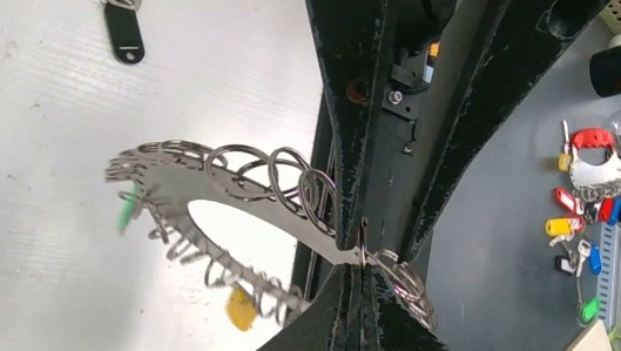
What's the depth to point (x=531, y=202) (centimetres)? Its depth is about 62.4 centimetres.
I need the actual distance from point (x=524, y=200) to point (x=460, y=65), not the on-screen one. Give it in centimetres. Best guess: 57.0 centimetres.
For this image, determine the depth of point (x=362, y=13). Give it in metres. Around 0.095 metres.
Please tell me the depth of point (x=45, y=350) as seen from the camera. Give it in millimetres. Its depth is about 353 millimetres.
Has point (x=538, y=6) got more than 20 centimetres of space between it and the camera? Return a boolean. False
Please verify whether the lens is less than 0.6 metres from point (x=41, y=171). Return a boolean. True
